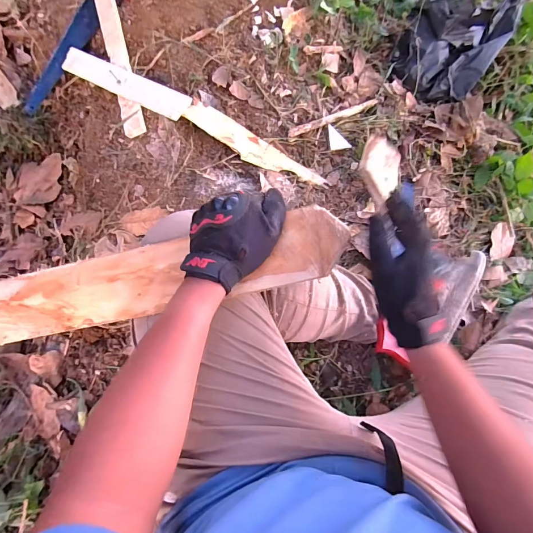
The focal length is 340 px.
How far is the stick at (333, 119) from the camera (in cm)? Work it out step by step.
Endpoints: (288, 135), (378, 100)
Physical span ≈ 22.3 cm
Apparent span = √((378 − 288)² + (135 − 100)²) = 97 px
Distance from the camera = focal length × physical span ÷ apparent span = 340 × 22.3 ÷ 97 = 78.2 cm
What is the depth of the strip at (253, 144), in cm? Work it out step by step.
Endpoints: (191, 104), (320, 186)
Physical span ≈ 32.1 cm
Apparent span = √((320 − 191)² + (186 − 104)²) = 153 px
Distance from the camera = focal length × physical span ÷ apparent span = 340 × 32.1 ÷ 153 = 71.3 cm
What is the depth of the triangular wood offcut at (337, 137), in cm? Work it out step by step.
Endpoints: (328, 125), (351, 148)
Physical span ≈ 7.3 cm
Apparent span = √((351 − 328)² + (148 − 125)²) = 33 px
Distance from the camera = focal length × physical span ÷ apparent span = 340 × 7.3 ÷ 33 = 75.2 cm
